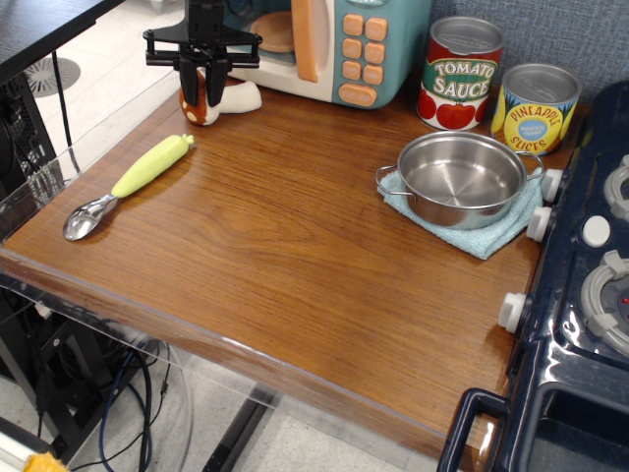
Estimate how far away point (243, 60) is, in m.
0.546
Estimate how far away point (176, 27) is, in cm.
52.7
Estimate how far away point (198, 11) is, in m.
0.494
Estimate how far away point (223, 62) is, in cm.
53.3
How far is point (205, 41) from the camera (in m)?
0.517
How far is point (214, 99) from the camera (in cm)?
56.3
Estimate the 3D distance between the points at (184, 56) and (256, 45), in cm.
6.4
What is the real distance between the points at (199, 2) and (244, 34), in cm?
6.5
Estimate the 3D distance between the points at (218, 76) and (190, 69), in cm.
2.6
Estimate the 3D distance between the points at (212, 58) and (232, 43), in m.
0.025
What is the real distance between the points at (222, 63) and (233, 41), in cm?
2.1
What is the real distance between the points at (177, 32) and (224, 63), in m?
0.047
